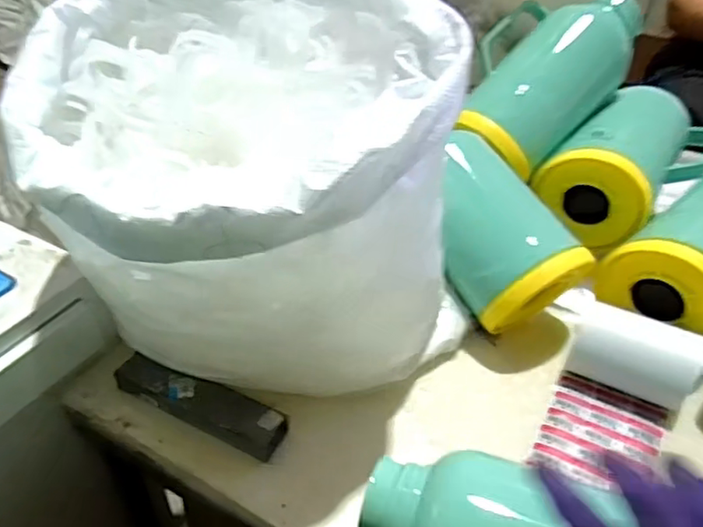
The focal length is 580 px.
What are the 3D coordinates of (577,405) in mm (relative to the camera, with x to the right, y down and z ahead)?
(233, 153, 641)

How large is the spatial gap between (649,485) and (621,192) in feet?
1.500

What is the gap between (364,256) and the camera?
1.521ft

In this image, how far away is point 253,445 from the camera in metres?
0.553

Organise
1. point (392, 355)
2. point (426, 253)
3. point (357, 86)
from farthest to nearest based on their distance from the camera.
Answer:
point (392, 355)
point (426, 253)
point (357, 86)

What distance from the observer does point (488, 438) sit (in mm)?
606

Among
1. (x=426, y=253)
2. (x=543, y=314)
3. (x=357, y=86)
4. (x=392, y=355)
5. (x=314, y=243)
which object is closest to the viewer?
(x=314, y=243)

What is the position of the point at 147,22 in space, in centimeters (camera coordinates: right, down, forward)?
(-21.5, -24.8, 61.6)

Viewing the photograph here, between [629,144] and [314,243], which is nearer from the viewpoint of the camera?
[314,243]

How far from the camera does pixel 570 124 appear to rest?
31.60 inches

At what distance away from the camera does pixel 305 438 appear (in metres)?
0.586

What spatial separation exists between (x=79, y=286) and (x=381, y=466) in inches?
14.94

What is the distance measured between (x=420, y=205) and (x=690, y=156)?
19.98 inches

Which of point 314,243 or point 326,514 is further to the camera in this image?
point 326,514

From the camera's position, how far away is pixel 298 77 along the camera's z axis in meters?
0.515

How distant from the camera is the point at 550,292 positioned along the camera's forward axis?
2.269ft

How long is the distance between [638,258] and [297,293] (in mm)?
404

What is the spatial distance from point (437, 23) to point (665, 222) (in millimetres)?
420

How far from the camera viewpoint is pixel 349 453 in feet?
1.900

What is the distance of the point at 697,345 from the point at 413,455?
11.69 inches

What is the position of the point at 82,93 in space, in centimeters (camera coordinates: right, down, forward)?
(-24.9, -15.6, 52.9)

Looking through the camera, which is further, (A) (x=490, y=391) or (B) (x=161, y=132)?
(A) (x=490, y=391)

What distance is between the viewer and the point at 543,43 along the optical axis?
2.607 ft
